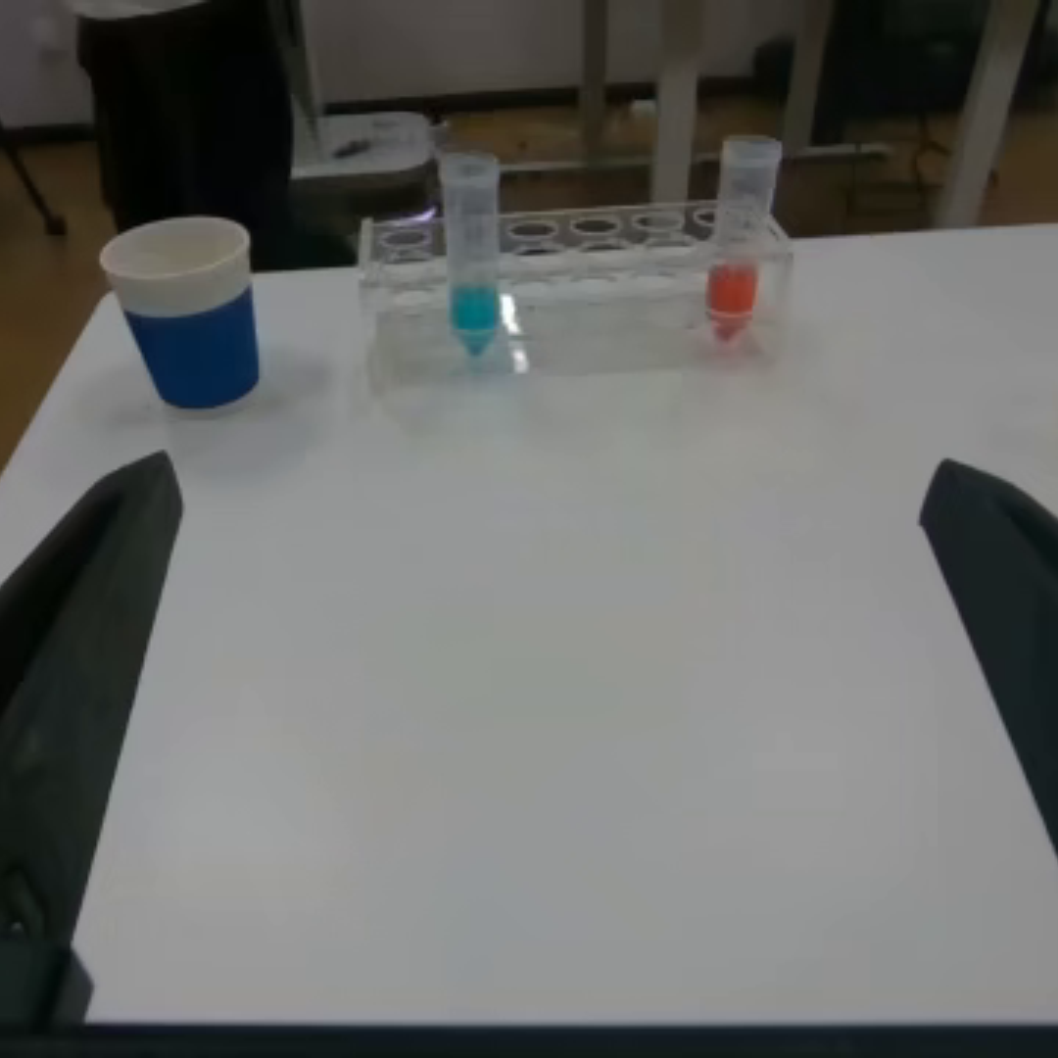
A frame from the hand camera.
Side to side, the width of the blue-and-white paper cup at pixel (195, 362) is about 6 centimeters.
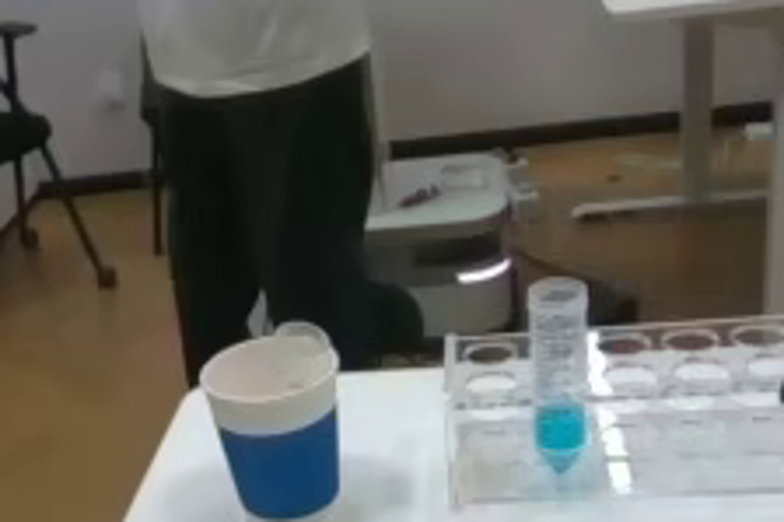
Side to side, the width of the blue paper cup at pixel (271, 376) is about 6 centimeters.
